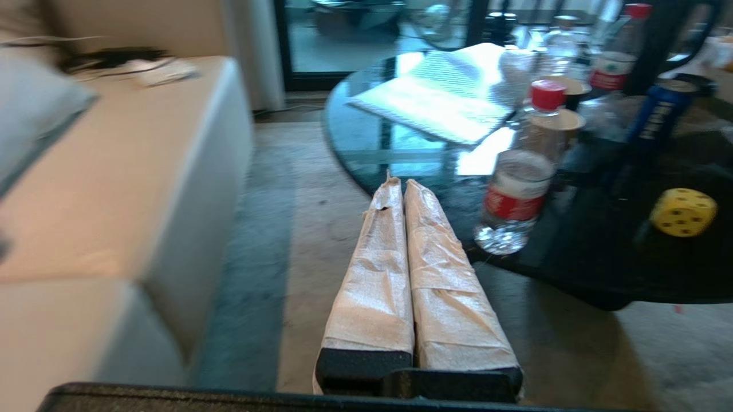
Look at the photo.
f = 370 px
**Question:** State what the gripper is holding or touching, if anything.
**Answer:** The gripper's two fingers are closed together and don't appear to be holding anything.

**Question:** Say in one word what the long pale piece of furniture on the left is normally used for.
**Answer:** Sitting

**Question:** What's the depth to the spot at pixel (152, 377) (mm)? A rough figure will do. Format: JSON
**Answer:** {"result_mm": 488}

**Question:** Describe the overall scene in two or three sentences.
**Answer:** A gripper with two tape-wrapped fingers points into an indoor room with a pale sofa on the left and a dark, glossy round table on the right. The table holds clear plastic bottles with red caps, a dark blue can, a white sheet and a yellow die. A glass door or window is visible in the background.

